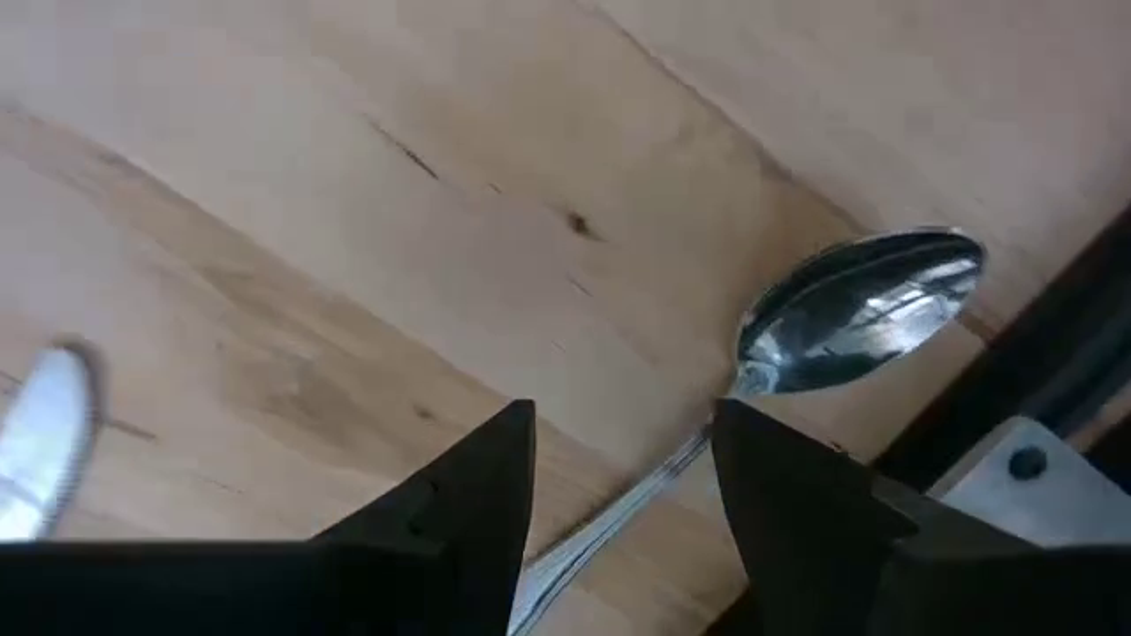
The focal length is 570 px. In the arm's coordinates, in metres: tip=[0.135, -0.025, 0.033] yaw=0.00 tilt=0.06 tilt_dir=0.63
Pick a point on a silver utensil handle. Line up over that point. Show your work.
Silver utensil handle: pixel (548, 575)
Going straight down, the gripper lands at: (603, 339)
Error right in the image ≈ -0.015 m
Error up in the image ≈ -0.075 m
Image right, in the arm's axes = (cos(yaw), sin(yaw)) = (cos(0.00), sin(0.00)) = (1.000, 0.000)
Image up, in the arm's axes = (-sin(yaw), cos(yaw)) = (0.000, 1.000)
Move = error right · image right + error up · image up = -0.015 · (1.000, 0.000) + (-0.075) · (0.000, 1.000) = (-0.015, -0.075) m
New position = tip + move = (0.135, -0.025) + (-0.015, -0.075) = (0.120, -0.100) m
Length of the move = √((-0.015)² + (-0.075)²) = 0.076 m
Lined up already (within 0.02 m)? 0.076 ≥ 0.02, so no
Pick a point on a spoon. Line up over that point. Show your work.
Spoon: pixel (873, 294)
Going straight down, the gripper lands at: (603, 339)
Error right in the image ≈ 0.059 m
Error up in the image ≈ 0.018 m
Image right, in the arm's axes = (cos(yaw), sin(yaw)) = (cos(0.00), sin(0.00)) = (1.000, 0.000)
Image up, in the arm's axes = (-sin(yaw), cos(yaw)) = (0.000, 1.000)
Move = error right · image right + error up · image up = 0.059 · (1.000, 0.000) + 0.018 · (0.000, 1.000) = (0.059, 0.018) m
New position = tip + move = (0.135, -0.025) + (0.059, 0.018) = (0.194, -0.007) m
Length of the move = √(0.059² + 0.018²) = 0.062 m
Lined up already (within 0.02 m)? 0.062 ≥ 0.02, so no
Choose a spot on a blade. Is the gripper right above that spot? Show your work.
Blade: pixel (48, 421)
Going straight down, the gripper lands at: (603, 339)
Error right in the image ≈ -0.143 m
Error up in the image ≈ -0.017 m
Image right, in the arm's axes = (cos(yaw), sin(yaw)) = (cos(0.00), sin(0.00)) = (1.000, 0.000)
Image up, in the arm's axes = (-sin(yaw), cos(yaw)) = (0.000, 1.000)
Move = error right · image right + error up · image up = -0.143 · (1.000, 0.000) + (-0.017) · (0.000, 1.000) = (-0.143, -0.017) m
New position = tip + move = (0.135, -0.025) + (-0.143, -0.017) = (-0.008, -0.042) m
Length of the move = √((-0.143)² + (-0.017)²) = 0.144 m
Lined up (within 0.02 m)? 0.144 ≥ 0.02, so no
